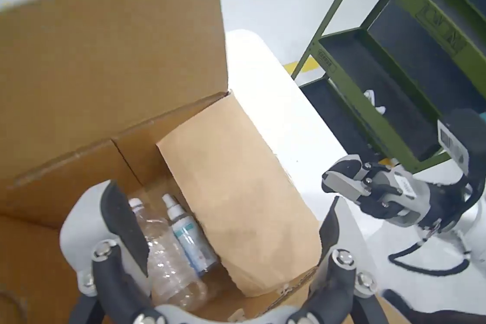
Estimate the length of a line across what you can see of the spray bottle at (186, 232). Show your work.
Actual size ≈ 13.7 cm
Opposite edges: (164, 194), (209, 269)
Apparent size = √((209 − 164)² + (269 − 194)²) = 87 px
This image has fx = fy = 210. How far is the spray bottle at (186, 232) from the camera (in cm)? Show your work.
Depth = focal length × actual size / apparent size = 210 × 13.7 / 87 = 33.1 cm
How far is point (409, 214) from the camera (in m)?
0.250
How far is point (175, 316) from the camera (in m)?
0.065
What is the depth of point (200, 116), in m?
0.270
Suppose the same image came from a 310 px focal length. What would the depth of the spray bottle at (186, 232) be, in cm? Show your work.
Depth = focal length × actual size / apparent size = 310 × 13.7 / 87 = 48.8 cm
